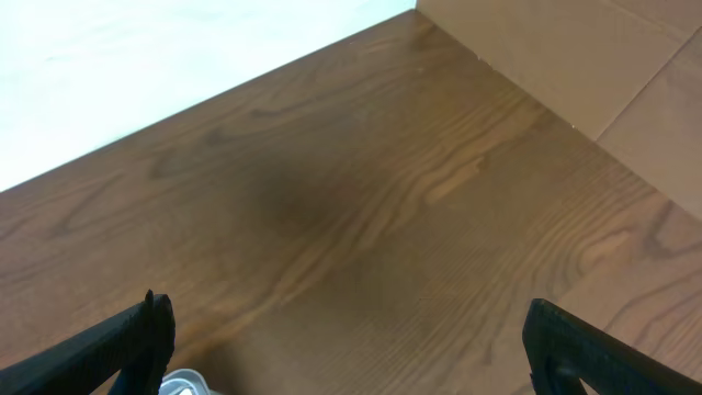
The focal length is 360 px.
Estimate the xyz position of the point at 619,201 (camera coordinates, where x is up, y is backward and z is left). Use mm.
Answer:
(-7, -478, -368)

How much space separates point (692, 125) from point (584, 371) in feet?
1.70

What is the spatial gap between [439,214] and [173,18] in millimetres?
422

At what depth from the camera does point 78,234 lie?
0.45 m

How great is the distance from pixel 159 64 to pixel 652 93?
0.64 meters

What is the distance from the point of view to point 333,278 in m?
0.42

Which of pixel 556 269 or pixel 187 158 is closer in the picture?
pixel 556 269

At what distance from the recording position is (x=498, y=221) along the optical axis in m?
0.46

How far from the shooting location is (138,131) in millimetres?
535

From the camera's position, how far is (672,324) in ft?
1.30

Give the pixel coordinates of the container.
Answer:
[182, 385]

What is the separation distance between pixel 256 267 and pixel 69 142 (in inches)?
12.22

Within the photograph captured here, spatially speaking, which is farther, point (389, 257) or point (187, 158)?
point (187, 158)

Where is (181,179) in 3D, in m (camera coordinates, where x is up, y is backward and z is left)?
(0.023, -0.493, 0.231)

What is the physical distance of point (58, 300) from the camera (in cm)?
40.7

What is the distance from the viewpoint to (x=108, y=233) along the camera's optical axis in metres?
0.45

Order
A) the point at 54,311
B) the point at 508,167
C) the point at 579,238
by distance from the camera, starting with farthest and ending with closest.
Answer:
the point at 508,167 → the point at 579,238 → the point at 54,311

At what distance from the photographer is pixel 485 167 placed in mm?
505
